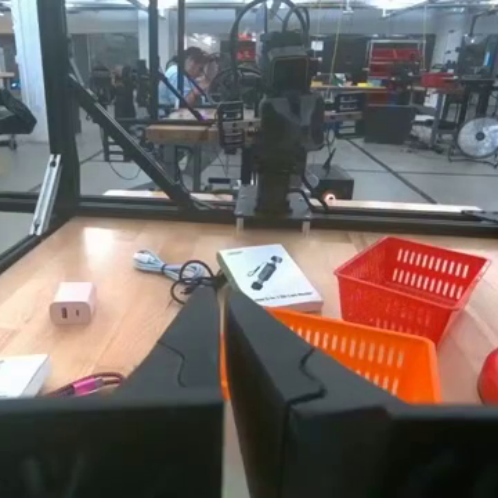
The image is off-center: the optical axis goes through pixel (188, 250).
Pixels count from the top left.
**Question:** what's the x/y/z offset of the white power adapter from the fingertips in centimeters? camera axes: x right, y down, z forward
**Answer:** (-12.7, 3.9, 35.2)

